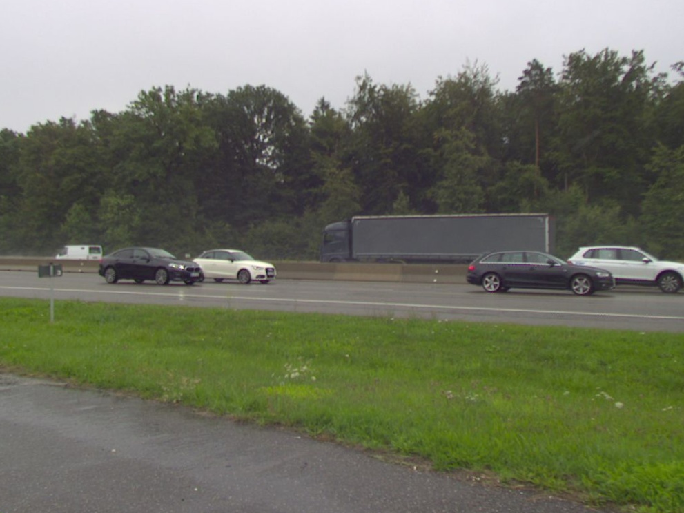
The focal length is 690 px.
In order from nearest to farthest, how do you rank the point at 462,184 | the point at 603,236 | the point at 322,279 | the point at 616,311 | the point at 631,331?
the point at 631,331, the point at 616,311, the point at 322,279, the point at 603,236, the point at 462,184

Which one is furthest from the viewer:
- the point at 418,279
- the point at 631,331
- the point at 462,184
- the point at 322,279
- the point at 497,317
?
the point at 462,184

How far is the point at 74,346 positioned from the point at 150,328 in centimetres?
233

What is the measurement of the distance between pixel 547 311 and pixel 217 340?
22.8 ft

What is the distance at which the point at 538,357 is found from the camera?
9196 millimetres

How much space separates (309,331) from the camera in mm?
11325

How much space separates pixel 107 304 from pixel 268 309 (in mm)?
3896

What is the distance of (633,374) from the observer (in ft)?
27.4

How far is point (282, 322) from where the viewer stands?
1232cm

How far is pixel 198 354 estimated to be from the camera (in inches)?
399

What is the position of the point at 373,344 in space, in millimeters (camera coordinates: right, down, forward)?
(462, 1270, 10319)

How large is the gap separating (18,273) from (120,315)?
35646mm

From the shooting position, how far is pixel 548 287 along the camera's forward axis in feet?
73.7

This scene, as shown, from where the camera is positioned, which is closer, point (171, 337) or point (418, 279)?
point (171, 337)

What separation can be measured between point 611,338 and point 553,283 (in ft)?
42.0

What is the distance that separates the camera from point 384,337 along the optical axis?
34.9 ft

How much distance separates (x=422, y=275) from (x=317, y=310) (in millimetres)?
18248

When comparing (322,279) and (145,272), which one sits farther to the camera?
(322,279)

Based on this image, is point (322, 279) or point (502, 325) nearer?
point (502, 325)

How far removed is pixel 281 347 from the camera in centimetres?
1058

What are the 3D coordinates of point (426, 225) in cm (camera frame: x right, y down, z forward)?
(571, -208, 4748)

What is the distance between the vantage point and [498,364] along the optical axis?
898 centimetres

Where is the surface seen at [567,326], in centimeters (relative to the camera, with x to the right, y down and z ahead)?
(343, 103, 1080)
